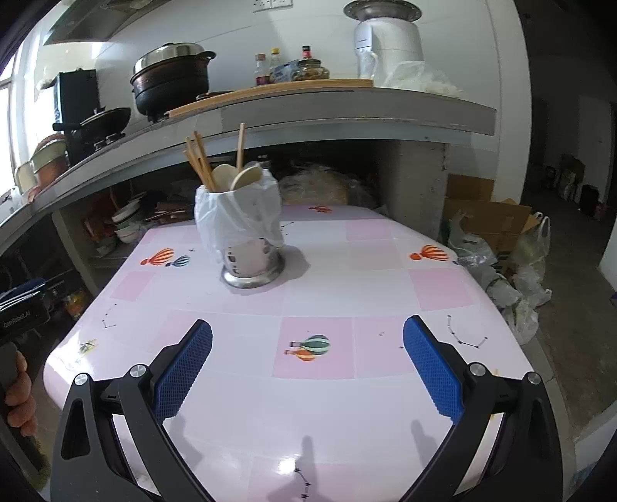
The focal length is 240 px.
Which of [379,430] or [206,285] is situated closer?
[379,430]

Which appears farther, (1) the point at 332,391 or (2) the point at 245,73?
(2) the point at 245,73

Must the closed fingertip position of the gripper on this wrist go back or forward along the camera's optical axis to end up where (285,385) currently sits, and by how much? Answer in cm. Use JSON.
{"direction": "forward", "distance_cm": 10.9}

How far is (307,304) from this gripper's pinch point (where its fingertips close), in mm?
214

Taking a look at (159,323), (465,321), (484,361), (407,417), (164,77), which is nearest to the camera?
(407,417)

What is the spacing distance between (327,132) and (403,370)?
0.446m

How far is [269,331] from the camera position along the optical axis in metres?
0.304

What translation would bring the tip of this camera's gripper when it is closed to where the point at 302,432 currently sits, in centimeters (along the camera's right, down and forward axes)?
(-0.5, 14.1, 6.0)

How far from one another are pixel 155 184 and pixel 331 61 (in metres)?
1.062

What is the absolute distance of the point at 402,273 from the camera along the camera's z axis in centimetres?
37.3

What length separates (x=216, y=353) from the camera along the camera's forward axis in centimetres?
27.7

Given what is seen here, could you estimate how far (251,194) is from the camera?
306 mm

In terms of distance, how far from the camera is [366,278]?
37.2 cm

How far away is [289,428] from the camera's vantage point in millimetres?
194

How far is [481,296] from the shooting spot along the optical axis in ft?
0.997

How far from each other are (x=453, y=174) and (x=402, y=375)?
1.062 m

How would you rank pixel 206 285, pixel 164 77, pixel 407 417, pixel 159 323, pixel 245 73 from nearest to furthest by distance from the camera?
pixel 407 417 < pixel 159 323 < pixel 206 285 < pixel 164 77 < pixel 245 73

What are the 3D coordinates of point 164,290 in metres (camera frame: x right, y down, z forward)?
(-0.265, 0.068, 0.387)

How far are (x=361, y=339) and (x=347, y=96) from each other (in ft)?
1.350

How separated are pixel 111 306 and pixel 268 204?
386 millimetres

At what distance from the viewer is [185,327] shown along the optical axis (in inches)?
12.42

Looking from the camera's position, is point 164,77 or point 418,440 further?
point 164,77

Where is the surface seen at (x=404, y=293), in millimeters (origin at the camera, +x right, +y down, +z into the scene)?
(150, 58, 336)

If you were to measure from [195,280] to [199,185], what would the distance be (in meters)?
0.614

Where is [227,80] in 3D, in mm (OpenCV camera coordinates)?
(-335, -743, 770)

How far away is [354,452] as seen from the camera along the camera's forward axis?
164 millimetres

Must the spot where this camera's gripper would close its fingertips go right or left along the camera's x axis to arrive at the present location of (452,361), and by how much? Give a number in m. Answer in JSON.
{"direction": "right", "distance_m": 0.054}
